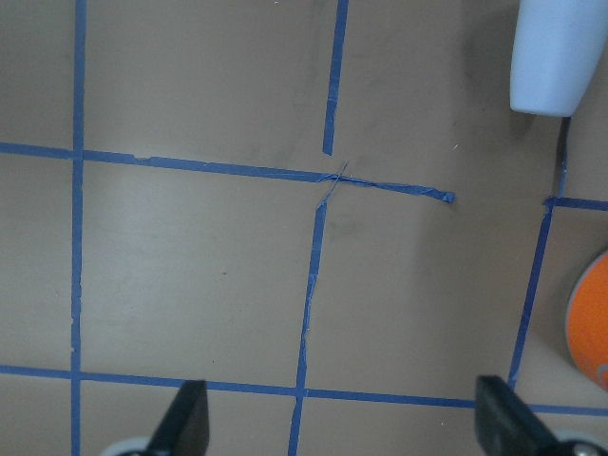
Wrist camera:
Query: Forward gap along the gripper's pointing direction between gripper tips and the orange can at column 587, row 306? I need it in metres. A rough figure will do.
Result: approximately 0.27 metres
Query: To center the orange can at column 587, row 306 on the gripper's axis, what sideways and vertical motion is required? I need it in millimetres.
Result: 263 millimetres to the right and 46 millimetres down
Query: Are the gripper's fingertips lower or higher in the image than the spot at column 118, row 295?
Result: lower
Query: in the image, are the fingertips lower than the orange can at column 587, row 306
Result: yes
